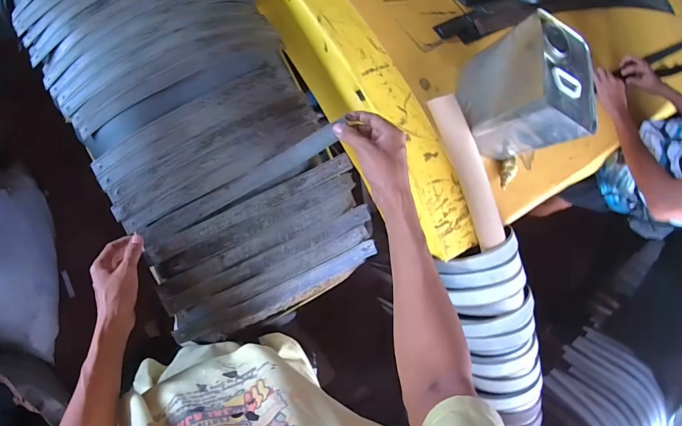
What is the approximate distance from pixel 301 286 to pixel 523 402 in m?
0.494

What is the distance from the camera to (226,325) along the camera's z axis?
22.20 inches

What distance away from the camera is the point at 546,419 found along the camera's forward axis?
905mm

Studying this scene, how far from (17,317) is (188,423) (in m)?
1.037

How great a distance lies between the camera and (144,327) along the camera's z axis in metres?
1.158

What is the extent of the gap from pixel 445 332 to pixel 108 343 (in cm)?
38.4

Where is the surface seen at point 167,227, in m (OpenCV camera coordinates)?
(-0.242, 0.017, 0.537)

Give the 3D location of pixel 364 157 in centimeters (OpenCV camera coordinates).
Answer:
(3.1, -6.7, 49.3)

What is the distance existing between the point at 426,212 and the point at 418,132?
0.410 feet

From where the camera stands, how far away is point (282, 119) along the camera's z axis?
574 mm

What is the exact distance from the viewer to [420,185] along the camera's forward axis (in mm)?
633

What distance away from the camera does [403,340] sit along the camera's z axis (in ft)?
1.452

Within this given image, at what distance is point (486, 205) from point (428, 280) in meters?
0.247

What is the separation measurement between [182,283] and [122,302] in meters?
0.117

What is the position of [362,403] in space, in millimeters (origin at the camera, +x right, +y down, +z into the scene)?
(111, 706, 1427)

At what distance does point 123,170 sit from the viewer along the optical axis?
52.4cm

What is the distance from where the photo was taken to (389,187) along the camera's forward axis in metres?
0.478

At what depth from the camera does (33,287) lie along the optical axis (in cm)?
96.9
